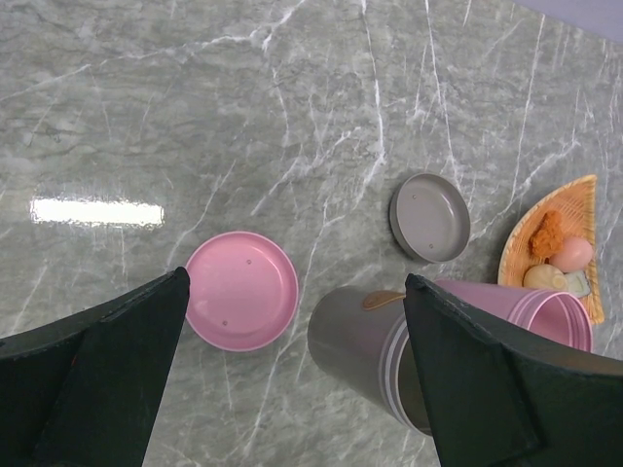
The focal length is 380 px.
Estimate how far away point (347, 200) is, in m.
0.440
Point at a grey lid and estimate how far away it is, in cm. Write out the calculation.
Location: (429, 213)
Endpoints: (430, 173), (430, 262)
Span in pixels = 262 − 173 = 89 px
Actual span ≈ 10.9 cm
Distance = focal length × actual span ÷ span in pixels = 380 × 10.9 ÷ 89 = 46.5 cm
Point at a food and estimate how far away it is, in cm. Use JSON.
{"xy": [543, 276], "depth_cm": 52.8}
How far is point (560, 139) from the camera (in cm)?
60.3
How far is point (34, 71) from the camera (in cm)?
31.8
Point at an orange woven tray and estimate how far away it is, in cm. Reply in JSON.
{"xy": [574, 198], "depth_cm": 54.3}
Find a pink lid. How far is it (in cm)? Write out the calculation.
Location: (243, 302)
Endpoints: (241, 232), (241, 350)
Span in pixels = 350 − 232 = 118 px
Actual span ≈ 11.2 cm
Distance = focal length × actual span ÷ span in pixels = 380 × 11.2 ÷ 118 = 36.1 cm
